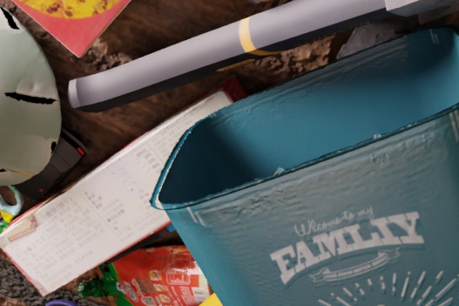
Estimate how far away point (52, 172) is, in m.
0.686
